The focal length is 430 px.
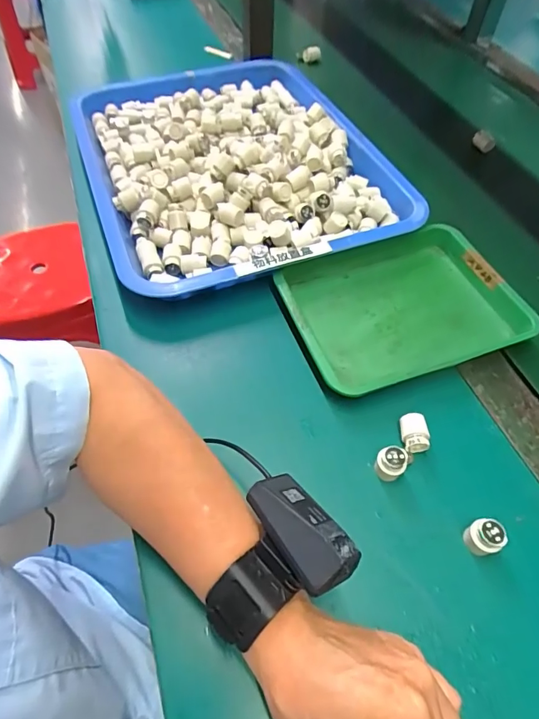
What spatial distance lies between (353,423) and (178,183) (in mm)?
325

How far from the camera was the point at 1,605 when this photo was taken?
225mm

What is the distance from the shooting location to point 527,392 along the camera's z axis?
38.8 centimetres

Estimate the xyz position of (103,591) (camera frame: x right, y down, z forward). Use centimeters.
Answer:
(-16.3, 22.8, 42.4)

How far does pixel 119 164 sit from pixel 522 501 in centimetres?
55.6

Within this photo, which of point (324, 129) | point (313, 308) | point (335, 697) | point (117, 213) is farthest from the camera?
point (324, 129)

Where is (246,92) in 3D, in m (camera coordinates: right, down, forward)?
(-0.035, -0.400, 0.643)

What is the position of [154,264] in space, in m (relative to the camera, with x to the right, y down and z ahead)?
(-0.118, -0.097, 0.439)

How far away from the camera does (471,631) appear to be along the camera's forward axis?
0.28 meters

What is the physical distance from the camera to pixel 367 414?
366 millimetres

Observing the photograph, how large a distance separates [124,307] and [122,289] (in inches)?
0.68

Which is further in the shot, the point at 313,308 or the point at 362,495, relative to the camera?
the point at 313,308

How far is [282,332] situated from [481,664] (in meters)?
0.29

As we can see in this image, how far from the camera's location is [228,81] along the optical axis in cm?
68.1

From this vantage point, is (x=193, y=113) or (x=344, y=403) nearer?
(x=344, y=403)

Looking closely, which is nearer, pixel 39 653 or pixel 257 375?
pixel 39 653

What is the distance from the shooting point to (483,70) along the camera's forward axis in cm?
82.4

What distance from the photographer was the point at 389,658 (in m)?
0.22

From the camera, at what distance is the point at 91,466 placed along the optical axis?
0.892 feet

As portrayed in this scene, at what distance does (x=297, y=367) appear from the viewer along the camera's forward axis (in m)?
0.39

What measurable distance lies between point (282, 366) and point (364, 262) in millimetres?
163

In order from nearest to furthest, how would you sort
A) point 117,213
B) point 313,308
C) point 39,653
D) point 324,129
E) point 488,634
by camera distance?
1. point 39,653
2. point 488,634
3. point 313,308
4. point 117,213
5. point 324,129

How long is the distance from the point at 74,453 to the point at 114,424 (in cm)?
3.6
